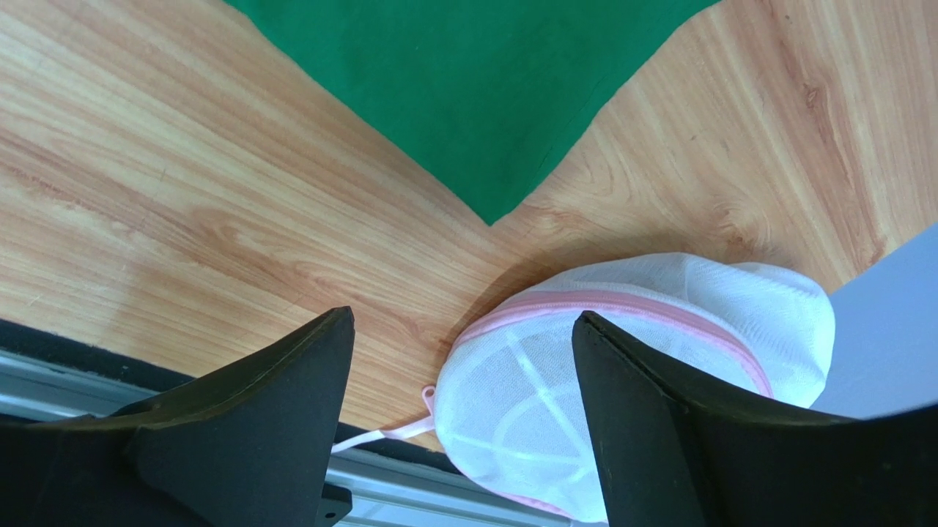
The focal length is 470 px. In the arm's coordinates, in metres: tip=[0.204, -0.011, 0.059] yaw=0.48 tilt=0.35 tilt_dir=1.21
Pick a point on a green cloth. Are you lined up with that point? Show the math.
Green cloth: pixel (480, 79)
Going straight down, the gripper lands at: (429, 234)
Gap right in the image ≈ 0.019 m
Gap up in the image ≈ 0.059 m
Image right, in the arm's axes = (cos(yaw), sin(yaw)) = (cos(0.48), sin(0.48)) = (0.887, 0.462)
Image up, in the arm's axes = (-sin(yaw), cos(yaw)) = (-0.462, 0.887)
Move = gap right · image right + gap up · image up = 0.019 · (0.887, 0.462) + 0.059 · (-0.462, 0.887) = (-0.010, 0.061) m
Goal = tip + move = (0.204, -0.011) + (-0.010, 0.061) = (0.194, 0.050) m
Distance to move = √((-0.010)² + 0.061²) = 0.062 m
Lined up (within 0.02 m)? 0.062 ≥ 0.02, so no
